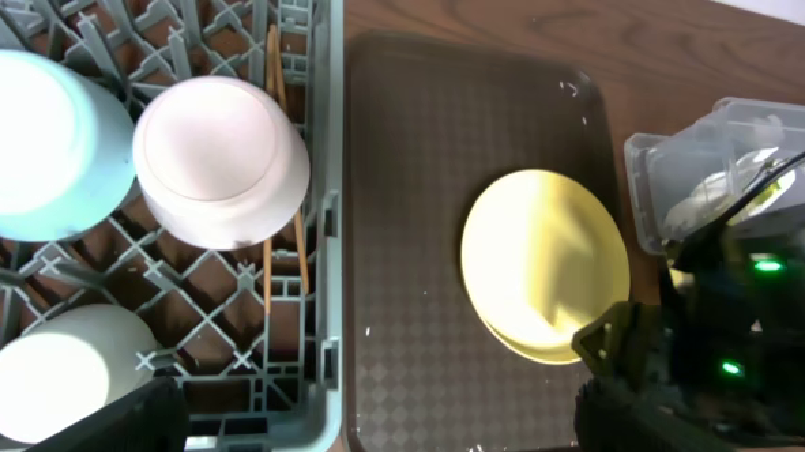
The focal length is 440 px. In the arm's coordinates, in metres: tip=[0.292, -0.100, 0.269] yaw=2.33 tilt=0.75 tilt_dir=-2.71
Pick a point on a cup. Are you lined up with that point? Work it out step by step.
Cup: pixel (36, 130)
Going straight down, the gripper lands at: (275, 366)
Offset right in the picture ≈ -0.150 m
Offset up in the picture ≈ 0.131 m
Picture right, in the arm's axes = (cos(yaw), sin(yaw)) = (cos(2.33), sin(2.33)) = (-0.688, 0.725)
Picture up, in the arm's axes = (-sin(yaw), cos(yaw)) = (-0.725, -0.688)
Move = offset right × picture right + offset up × picture up = -0.150 × (-0.688, 0.725) + 0.131 × (-0.725, -0.688) = (0.008, -0.199) m
New position = tip + move = (0.292, -0.100) + (0.008, -0.199) = (0.300, -0.299) m
Length of the move = √(0.008² + (-0.199)²) = 0.199 m
Lined up (within 0.02 m)? 0.199 ≥ 0.02, so no
